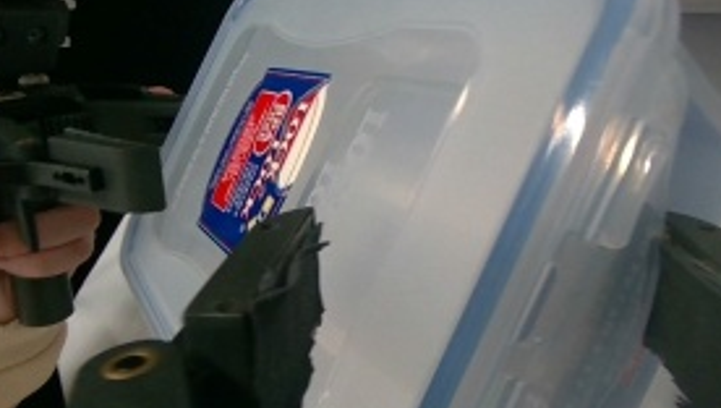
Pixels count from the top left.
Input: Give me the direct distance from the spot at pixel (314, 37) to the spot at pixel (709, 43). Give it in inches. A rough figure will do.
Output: 4 inches.
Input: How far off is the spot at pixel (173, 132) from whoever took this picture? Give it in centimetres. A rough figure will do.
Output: 23 centimetres.
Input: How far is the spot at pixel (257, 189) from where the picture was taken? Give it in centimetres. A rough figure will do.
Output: 16 centimetres.
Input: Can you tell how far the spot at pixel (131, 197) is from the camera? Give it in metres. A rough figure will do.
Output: 0.20 metres.
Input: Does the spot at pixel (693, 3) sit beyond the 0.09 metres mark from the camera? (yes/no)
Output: Yes.
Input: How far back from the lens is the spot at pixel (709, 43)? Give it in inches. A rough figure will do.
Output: 6 inches.
